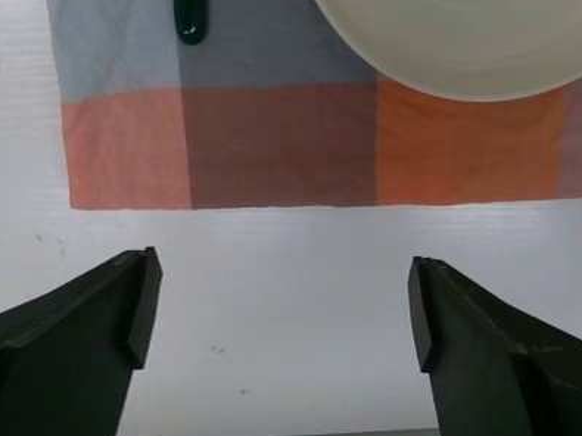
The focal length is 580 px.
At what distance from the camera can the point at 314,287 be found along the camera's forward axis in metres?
0.36

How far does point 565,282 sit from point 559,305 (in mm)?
19

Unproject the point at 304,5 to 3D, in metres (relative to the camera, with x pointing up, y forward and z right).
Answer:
(0.104, 0.280, 0.007)

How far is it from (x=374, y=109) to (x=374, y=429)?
0.24 meters

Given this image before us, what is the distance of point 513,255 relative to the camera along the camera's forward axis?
360 millimetres

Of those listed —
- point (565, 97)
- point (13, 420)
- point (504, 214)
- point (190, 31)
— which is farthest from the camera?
point (504, 214)

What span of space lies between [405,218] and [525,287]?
99 millimetres

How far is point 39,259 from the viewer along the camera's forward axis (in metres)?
0.35

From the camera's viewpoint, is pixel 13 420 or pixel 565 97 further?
pixel 565 97

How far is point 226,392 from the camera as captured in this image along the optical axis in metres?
0.40

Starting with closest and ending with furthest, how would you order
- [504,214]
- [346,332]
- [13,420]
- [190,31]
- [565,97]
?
[13,420]
[190,31]
[565,97]
[504,214]
[346,332]

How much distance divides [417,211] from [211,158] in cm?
12.5

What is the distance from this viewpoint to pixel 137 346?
5.73 inches

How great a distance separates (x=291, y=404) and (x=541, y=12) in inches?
11.59

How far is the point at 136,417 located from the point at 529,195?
301 mm

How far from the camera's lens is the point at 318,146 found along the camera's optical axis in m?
0.32

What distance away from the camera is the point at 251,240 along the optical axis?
0.35 metres

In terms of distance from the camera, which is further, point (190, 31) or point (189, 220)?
point (189, 220)

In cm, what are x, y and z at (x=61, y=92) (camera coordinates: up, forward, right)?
(6.3, 28.7, -11.4)

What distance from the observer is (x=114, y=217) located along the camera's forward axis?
335 millimetres

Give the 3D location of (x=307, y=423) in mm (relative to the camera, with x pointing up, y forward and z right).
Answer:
(-148, 421, 12)

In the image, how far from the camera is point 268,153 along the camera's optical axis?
1.039 feet
